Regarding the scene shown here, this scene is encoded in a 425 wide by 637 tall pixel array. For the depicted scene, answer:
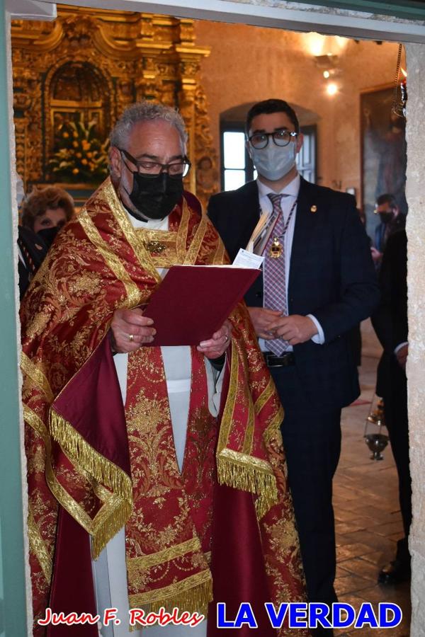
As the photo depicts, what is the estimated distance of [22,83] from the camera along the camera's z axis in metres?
10.1

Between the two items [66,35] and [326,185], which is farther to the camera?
[326,185]

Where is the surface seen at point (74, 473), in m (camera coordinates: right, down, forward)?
(-0.45, 0.50, 2.59)

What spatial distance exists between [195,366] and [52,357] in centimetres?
51

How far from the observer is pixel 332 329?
10.4 feet

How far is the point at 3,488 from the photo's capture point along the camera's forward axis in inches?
72.1

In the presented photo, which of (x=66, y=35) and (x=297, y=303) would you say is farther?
(x=66, y=35)

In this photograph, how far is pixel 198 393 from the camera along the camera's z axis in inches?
111

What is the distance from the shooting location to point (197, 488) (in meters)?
2.87

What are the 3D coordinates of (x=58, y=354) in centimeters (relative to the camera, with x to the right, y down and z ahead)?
(-50, 12, 260)

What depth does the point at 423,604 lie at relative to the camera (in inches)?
96.7

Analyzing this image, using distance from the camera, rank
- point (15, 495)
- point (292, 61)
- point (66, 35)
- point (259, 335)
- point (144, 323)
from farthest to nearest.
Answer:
point (292, 61) > point (66, 35) > point (259, 335) > point (144, 323) > point (15, 495)

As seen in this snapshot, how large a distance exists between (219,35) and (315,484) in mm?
9452

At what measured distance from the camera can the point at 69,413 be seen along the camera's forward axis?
8.10 ft

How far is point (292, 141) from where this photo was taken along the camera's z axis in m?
3.34

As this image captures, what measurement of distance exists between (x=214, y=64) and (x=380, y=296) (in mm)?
8983

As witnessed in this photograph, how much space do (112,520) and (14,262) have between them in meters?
1.09

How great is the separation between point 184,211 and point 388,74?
990cm

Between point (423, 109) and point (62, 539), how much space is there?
1782mm

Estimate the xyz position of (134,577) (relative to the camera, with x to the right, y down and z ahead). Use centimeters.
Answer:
(-27, 88, 271)

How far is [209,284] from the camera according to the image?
2320mm

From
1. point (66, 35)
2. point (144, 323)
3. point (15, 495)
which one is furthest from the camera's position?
point (66, 35)

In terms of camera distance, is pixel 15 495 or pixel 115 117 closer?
pixel 15 495
